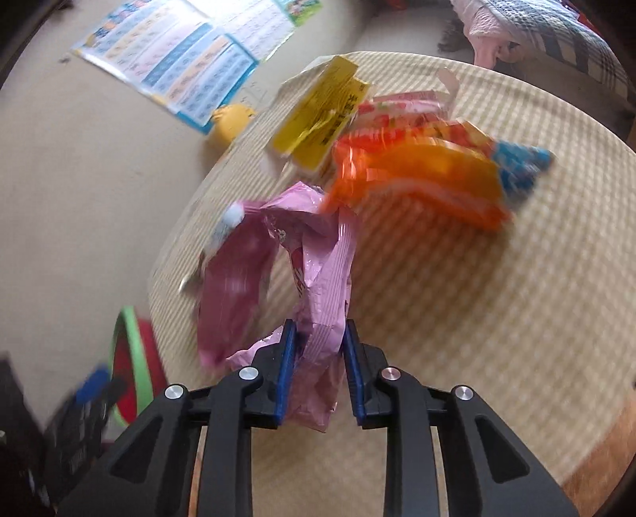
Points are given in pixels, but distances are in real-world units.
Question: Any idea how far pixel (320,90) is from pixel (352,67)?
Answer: 0.037 m

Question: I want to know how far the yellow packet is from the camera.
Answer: 0.180 m

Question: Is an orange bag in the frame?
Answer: yes

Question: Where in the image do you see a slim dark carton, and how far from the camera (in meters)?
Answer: This image doesn't seem to have a slim dark carton in it.

